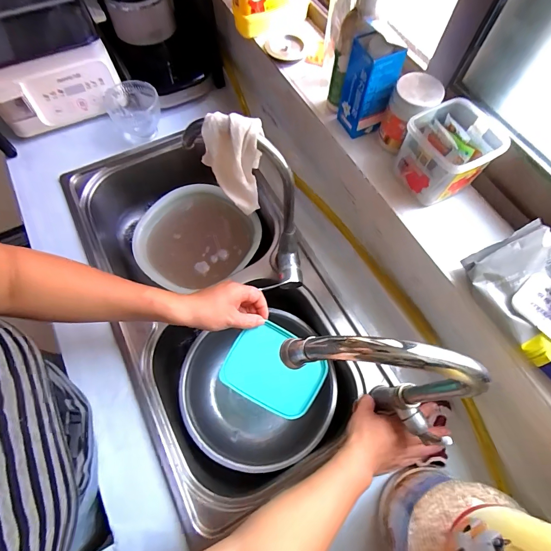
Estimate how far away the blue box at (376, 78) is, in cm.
47.1
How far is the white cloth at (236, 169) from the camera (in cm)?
40.4
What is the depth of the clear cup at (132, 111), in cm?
70.8
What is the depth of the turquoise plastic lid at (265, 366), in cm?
48.7
